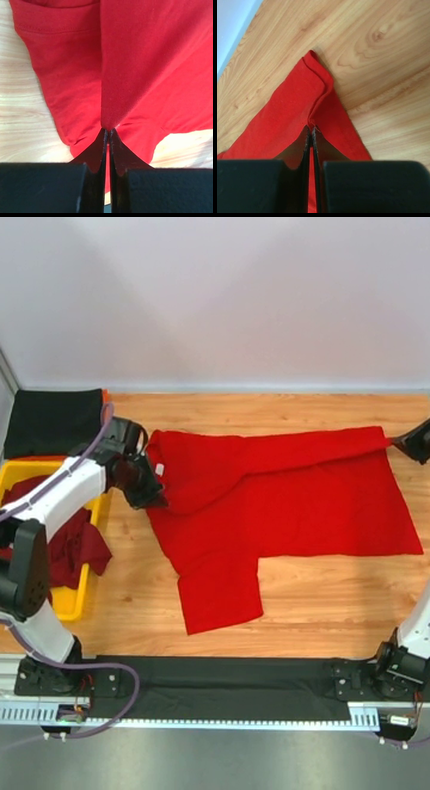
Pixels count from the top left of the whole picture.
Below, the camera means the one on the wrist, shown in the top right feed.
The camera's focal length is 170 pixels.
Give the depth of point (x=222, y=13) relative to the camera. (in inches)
10.6 in
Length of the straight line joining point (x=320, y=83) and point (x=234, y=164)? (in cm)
17.0 cm
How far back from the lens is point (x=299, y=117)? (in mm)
231 mm
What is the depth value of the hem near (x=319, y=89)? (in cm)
20.0 cm
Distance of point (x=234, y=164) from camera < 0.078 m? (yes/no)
yes
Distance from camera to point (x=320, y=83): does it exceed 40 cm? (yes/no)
no
